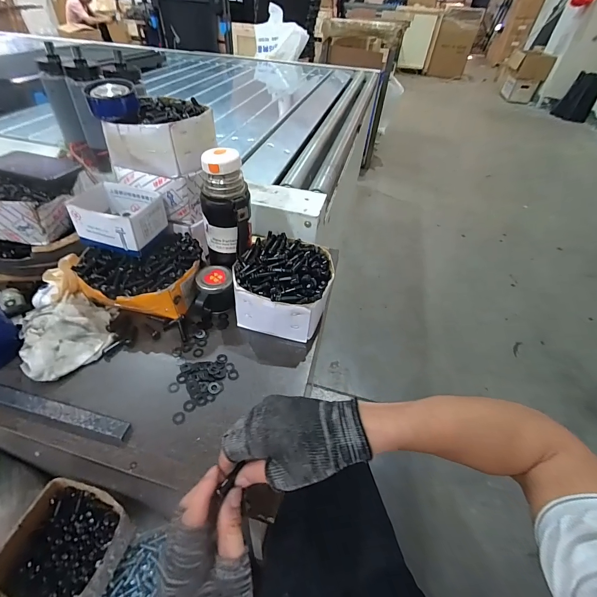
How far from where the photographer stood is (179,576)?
263mm

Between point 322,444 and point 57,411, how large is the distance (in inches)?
13.20

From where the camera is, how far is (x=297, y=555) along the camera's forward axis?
473mm

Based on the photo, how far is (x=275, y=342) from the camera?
0.498 metres

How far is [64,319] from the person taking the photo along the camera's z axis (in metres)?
0.452

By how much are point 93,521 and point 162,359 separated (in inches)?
11.22

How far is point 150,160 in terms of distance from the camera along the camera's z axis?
0.463 m

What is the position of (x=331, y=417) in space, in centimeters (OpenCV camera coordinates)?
(2.9, 10.9, 30.2)

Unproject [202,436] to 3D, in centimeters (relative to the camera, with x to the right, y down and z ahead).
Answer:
(-11.8, 16.7, 39.1)

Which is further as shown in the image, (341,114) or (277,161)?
(341,114)

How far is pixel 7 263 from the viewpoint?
0.495 m

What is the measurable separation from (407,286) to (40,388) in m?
1.462

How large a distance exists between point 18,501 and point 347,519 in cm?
53.0

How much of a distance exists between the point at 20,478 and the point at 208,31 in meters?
2.415

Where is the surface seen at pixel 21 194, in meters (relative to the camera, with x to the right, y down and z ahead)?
(-0.455, -0.172, 0.490)

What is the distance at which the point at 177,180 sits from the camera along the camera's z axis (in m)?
0.491

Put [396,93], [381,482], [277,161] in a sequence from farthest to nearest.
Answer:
[396,93]
[381,482]
[277,161]

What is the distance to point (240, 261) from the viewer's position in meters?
0.500

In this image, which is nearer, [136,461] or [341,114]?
[136,461]

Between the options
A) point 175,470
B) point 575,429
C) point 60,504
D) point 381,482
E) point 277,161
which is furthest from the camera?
point 575,429

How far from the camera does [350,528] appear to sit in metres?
0.502

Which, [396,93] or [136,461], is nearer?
[136,461]

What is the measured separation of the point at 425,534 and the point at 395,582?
0.650m
